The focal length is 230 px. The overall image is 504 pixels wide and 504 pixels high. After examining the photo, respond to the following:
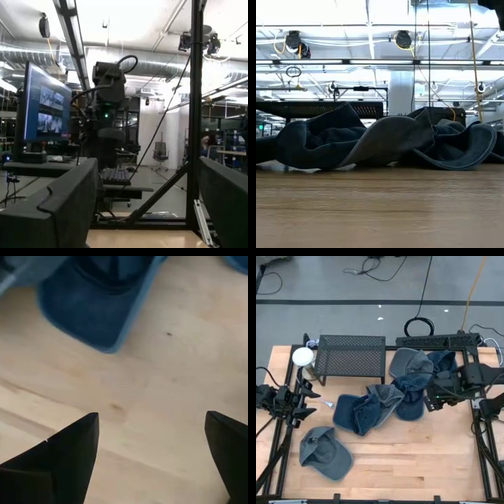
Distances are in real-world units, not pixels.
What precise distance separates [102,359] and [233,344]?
182mm

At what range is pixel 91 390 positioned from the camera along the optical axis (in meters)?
0.341

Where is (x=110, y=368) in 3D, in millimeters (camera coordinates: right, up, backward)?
(-20, 17, -331)

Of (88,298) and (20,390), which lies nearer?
(88,298)

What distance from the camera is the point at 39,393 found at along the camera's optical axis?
0.351 m

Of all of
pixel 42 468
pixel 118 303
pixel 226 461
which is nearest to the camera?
pixel 42 468

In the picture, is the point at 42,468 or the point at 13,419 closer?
the point at 42,468

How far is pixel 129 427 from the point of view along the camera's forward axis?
351 mm

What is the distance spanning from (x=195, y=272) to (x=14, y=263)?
0.210 meters

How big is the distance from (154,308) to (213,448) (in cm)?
24.2

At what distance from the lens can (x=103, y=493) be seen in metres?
0.384

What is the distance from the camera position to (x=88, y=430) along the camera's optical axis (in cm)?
8.5

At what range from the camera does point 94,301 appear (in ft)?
0.970

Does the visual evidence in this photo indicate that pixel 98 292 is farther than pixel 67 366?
No

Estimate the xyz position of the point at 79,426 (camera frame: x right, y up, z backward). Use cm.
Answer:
(-1.7, -1.8, -8.7)

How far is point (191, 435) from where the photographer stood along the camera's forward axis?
0.344 meters

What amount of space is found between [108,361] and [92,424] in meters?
0.243

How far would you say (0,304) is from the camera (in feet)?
1.064

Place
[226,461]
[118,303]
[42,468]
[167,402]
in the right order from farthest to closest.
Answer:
[167,402]
[118,303]
[226,461]
[42,468]

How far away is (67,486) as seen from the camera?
6.8cm

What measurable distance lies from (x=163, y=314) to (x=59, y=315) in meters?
0.137

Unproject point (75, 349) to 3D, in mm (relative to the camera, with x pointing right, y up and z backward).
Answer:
(-69, 44, -329)
